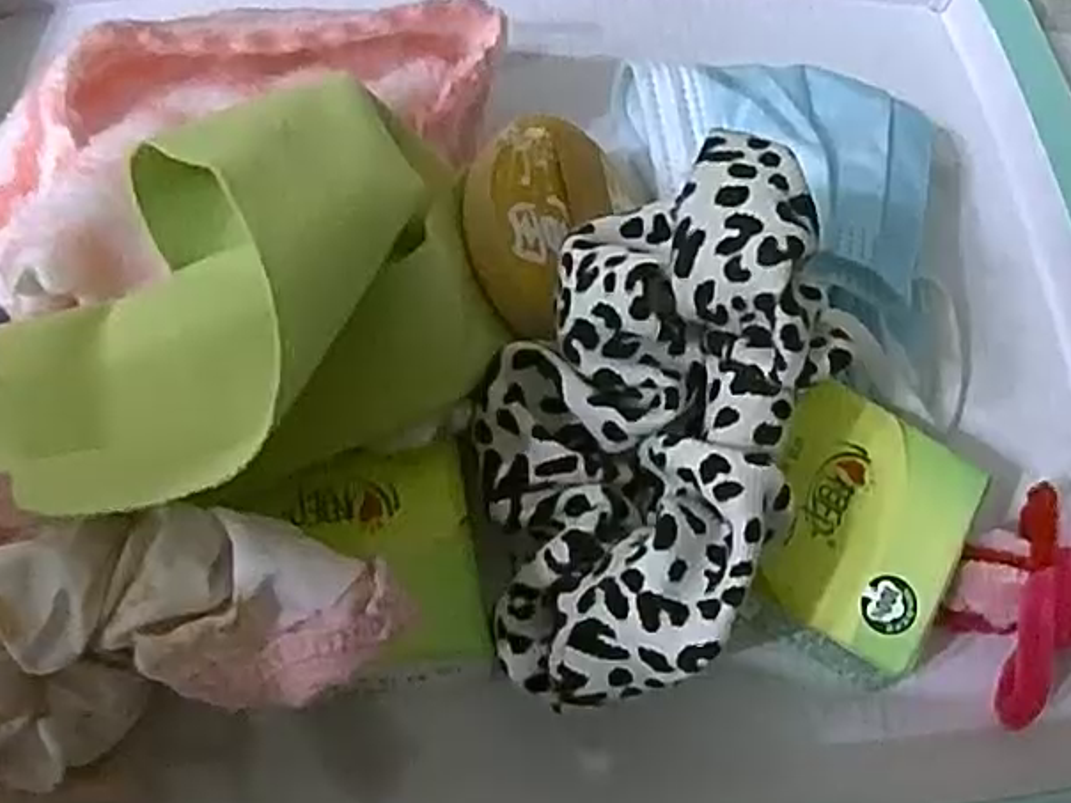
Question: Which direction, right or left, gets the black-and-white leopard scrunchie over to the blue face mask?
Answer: right

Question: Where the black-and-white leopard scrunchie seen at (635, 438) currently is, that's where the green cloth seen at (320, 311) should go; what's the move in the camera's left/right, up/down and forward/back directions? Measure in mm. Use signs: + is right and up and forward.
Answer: (45, -14, 36)

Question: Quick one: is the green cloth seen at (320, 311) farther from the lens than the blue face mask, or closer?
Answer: closer

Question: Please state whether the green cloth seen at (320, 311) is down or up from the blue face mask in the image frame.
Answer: down

